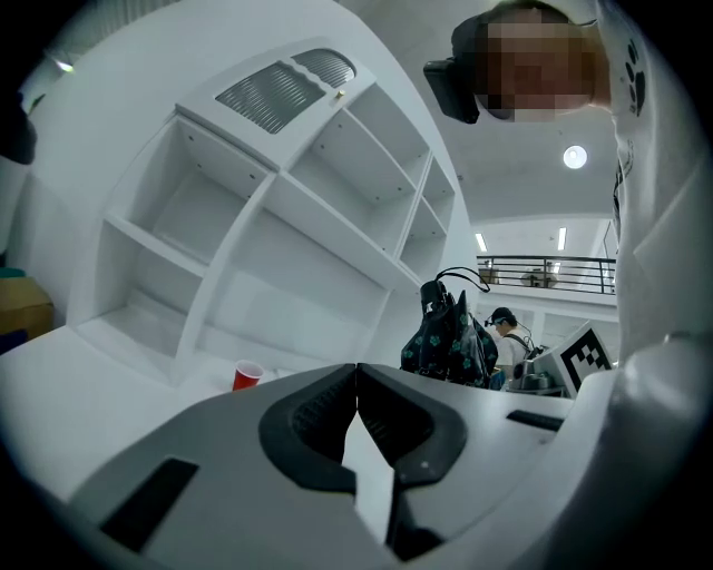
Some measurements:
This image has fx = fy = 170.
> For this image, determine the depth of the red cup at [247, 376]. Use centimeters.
It's 33.1 centimeters away.
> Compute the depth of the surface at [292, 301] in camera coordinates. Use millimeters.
It's roughly 620 millimeters from the lens.
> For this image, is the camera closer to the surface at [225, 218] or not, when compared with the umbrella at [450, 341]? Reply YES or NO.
NO
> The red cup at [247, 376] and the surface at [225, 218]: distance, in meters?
Estimated: 0.475 meters.
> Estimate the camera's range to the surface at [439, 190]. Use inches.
It's about 33.7 inches away.
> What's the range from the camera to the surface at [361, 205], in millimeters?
Approximately 753 millimeters.
